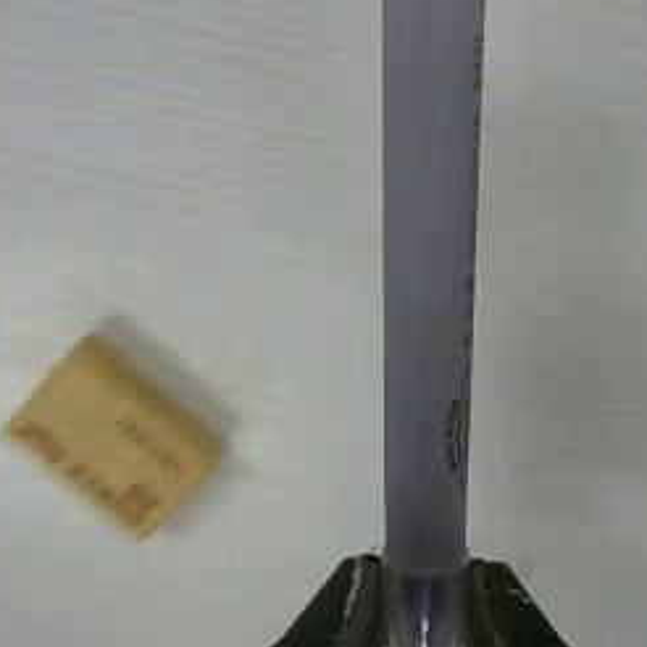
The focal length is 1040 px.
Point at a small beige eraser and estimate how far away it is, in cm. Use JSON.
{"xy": [119, 435], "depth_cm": 17.9}
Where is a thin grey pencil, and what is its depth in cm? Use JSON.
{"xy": [432, 206], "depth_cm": 12.2}
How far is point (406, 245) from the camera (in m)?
0.125
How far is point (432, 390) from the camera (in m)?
0.132
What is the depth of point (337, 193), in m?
0.176
